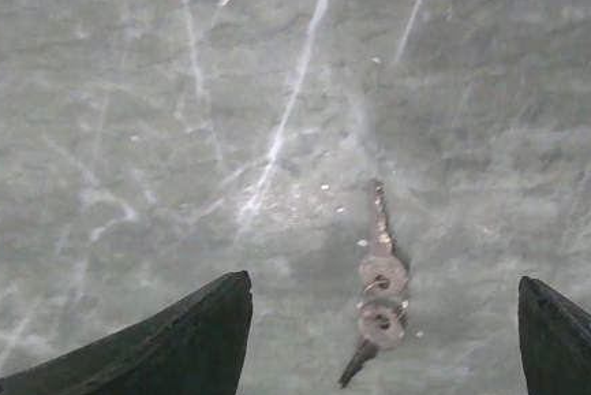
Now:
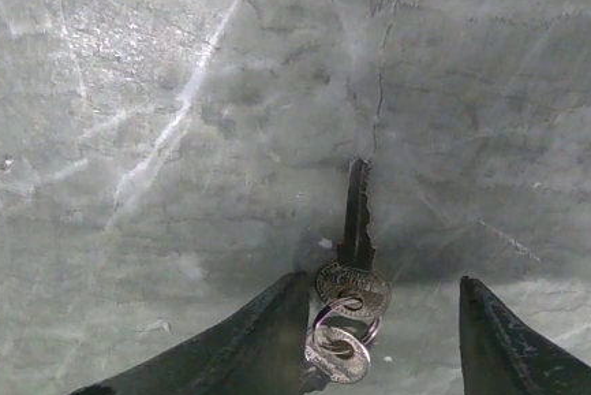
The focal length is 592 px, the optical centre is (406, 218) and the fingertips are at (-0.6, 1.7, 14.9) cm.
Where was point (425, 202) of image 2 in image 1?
[419, 207]
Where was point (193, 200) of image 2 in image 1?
[280, 219]
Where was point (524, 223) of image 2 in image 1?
[490, 216]
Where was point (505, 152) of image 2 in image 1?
[463, 167]
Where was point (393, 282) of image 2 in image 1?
[410, 268]
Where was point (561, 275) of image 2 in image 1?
[529, 256]
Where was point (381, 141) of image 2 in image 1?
[384, 169]
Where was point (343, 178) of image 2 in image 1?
[366, 196]
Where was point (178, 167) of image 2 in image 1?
[271, 199]
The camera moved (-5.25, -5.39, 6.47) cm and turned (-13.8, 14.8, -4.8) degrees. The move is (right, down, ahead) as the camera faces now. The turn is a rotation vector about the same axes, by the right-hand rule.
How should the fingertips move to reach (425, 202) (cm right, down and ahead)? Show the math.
Match in image 1: (419, 207)
Lens distortion: small
With the camera's turn undone = (419, 207) rotated by (13.8, -14.8, 4.8) degrees = (268, 52)
Parallax in x = 268 − 425 = -157 px
Pixels from centre = 268 − 406 = -138 px
Depth = (focal length × move right − pixels from centre × move ahead) / parallax = (592 × (-5.25) − (-138) × 6.47) / (-157) = (-3108 − (-892.86)) / (-157) = -2215.14 / (-157) = 14.1 cm
Right of the camera = (x − centre x) × depth / focal length = (425 − 406) × 14.1 / 592 = 0.5 cm
Down from the camera = (y − centre y) × depth / focal length = (202 − 218) × 14.1 / 592 = -0.4 cm
From the fingertips = (right, down, depth) − fingertips = (0.5, -0.4, 14.1) − (-0.6, 1.7, 14.9) = (1.1, -2.1, -0.8) cm
Between the fingers? no
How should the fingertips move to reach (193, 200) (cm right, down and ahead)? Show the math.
Match in image 1: (280, 219)
Lens distortion: small
With the camera's turn undone = (280, 219) rotated by (13.8, -14.8, 4.8) degrees = (106, 47)
Parallax in y = 47 − 200 = -153 px
Pixels from centre = 47 − 218 = -171 px
Depth = (focal length × move down − pixels from centre × move ahead) / parallax = (592 × (-5.39) − (-171) × 6.47) / (-153) = (-3190.88 − (-1106.37)) / (-153) = -2084.51 / (-153) = 13.6 cm
Right of the camera = (x − centre x) × depth / focal length = (193 − 406) × 13.6 / 592 = -4.9 cm
Down from the camera = (y − centre y) × depth / focal length = (200 − 218) × 13.6 / 592 = -0.4 cm
From the fingertips = (right, down, depth) − fingertips = (-4.9, -0.4, 13.6) − (-0.6, 1.7, 14.9) = (-4.3, -2.1, -1.3) cm
Between the fingers? no
